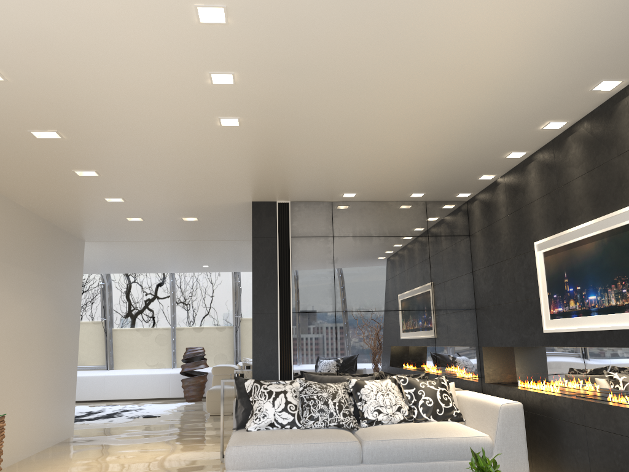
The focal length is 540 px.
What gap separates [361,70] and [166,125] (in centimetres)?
162

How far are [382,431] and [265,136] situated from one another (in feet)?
9.20

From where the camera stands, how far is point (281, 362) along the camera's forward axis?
609 centimetres

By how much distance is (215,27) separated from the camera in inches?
114

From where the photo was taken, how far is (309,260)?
6333mm

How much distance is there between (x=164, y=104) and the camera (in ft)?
12.5

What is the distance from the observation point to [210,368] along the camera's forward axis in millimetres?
13513

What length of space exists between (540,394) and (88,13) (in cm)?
459

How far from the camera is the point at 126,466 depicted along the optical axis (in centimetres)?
582

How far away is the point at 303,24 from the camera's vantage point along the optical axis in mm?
2897

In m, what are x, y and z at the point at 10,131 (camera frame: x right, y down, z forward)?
(-2.34, -0.81, 4.20)

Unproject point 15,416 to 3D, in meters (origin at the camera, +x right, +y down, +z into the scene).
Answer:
(-3.38, 2.04, 6.15)

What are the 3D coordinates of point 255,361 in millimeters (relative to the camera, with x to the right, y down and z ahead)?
(-652, 1397, 6057)

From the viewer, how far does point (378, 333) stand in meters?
6.23

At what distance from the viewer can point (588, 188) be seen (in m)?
4.14

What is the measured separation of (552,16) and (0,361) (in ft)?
19.8

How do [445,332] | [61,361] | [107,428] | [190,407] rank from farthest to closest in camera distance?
[190,407], [107,428], [61,361], [445,332]

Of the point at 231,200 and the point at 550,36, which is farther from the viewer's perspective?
the point at 231,200

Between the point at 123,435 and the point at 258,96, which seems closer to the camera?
the point at 258,96

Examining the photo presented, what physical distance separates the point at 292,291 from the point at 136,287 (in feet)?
27.6

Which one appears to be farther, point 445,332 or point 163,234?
point 163,234

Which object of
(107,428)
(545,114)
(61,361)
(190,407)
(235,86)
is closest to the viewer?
(235,86)

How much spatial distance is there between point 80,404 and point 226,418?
27.1ft
